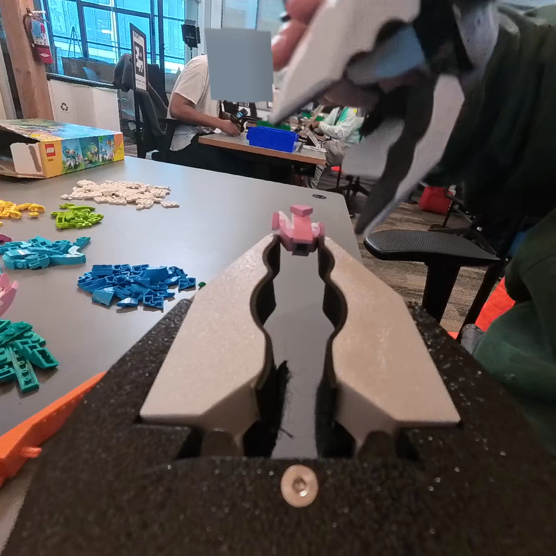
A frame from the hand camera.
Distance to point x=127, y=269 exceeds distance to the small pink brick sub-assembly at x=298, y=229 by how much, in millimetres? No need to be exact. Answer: 179
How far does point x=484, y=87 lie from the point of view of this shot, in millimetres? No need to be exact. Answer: 243
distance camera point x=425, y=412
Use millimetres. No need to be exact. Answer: 63
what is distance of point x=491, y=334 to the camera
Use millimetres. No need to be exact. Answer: 279
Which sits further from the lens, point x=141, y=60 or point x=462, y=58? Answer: point x=141, y=60
